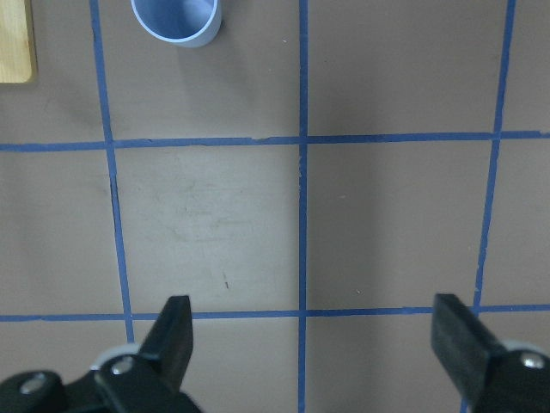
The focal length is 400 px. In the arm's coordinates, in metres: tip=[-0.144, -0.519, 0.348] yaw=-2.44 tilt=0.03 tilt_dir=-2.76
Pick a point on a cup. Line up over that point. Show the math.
Cup: pixel (179, 19)
Where the gripper would land: (290, 176)
Error right in the image ≈ -0.123 m
Error up in the image ≈ 0.183 m
Image right, in the arm's axes = (cos(yaw), sin(yaw)) = (cos(-2.44), sin(-2.44)) = (-0.764, -0.645)
Image up, in the arm's axes = (-sin(yaw), cos(yaw)) = (0.645, -0.764)
Move = error right × image right + error up × image up = -0.123 × (-0.764, -0.645) + 0.183 × (0.645, -0.764) = (0.212, -0.060) m
Target = tip + move = (-0.144, -0.519) + (0.212, -0.060) = (0.068, -0.579) m
Length of the move = √(0.212² + (-0.060)²) = 0.220 m
Lined up to begin with (within 0.02 m)? 0.220 ≥ 0.02, so no
